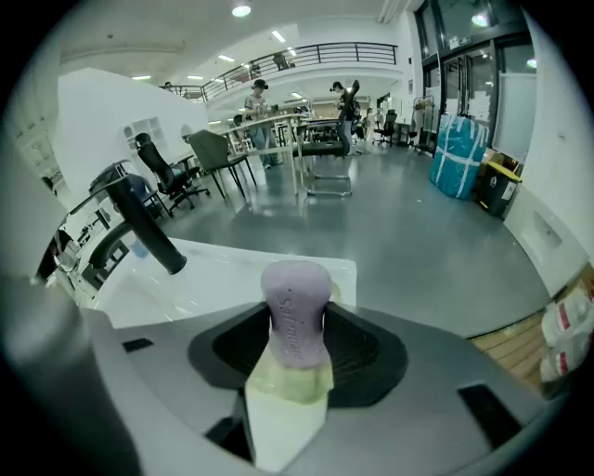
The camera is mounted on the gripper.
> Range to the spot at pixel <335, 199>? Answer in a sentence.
The spot at pixel <335, 199> sits 127.2 centimetres from the camera.
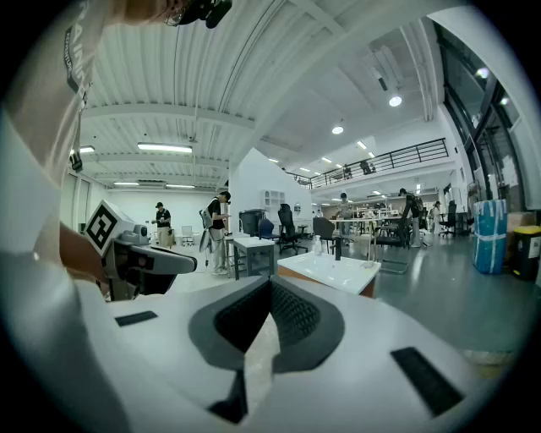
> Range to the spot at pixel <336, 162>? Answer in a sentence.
The spot at pixel <336, 162> sits 851.6 centimetres from the camera.
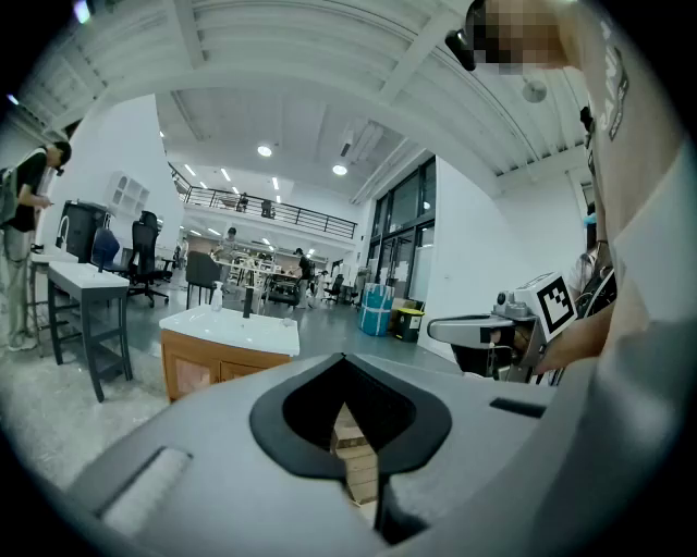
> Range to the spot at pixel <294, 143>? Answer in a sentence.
The spot at pixel <294, 143> sits 504.0 centimetres from the camera.
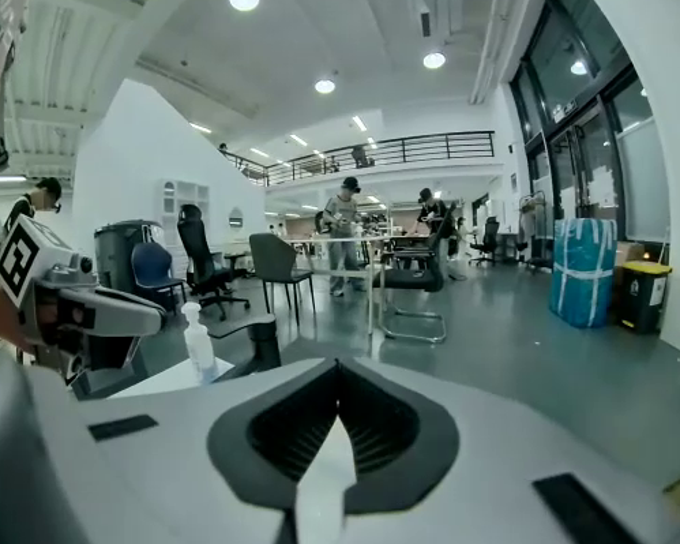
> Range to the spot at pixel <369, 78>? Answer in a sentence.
The spot at pixel <369, 78> sits 441.7 centimetres from the camera.
